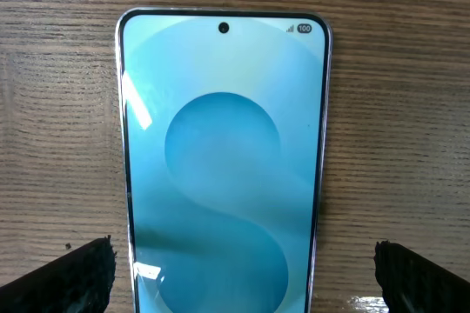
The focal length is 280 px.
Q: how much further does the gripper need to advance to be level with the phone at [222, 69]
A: 0.028m.
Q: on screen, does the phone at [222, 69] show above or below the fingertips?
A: Above.
